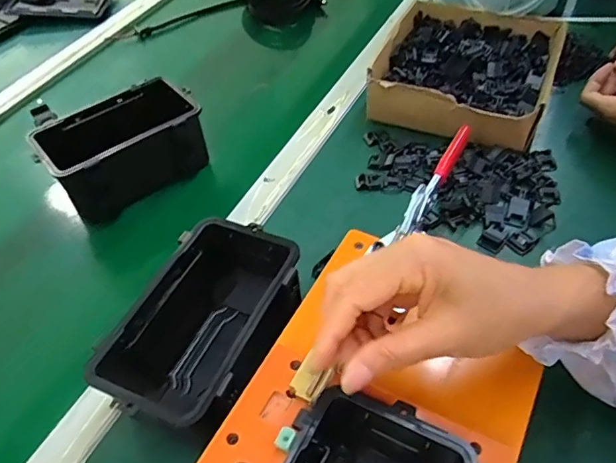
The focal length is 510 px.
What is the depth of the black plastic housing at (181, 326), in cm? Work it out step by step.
Edge pixels: (262, 230), (138, 415)
Real size ≈ 18.9 cm
Apparent size = sqrt((262 - 138)^2 + (415 - 230)^2) = 223 px
Depth = focal length * real size / apparent size = 510 * 18.9 / 223 = 43.2 cm
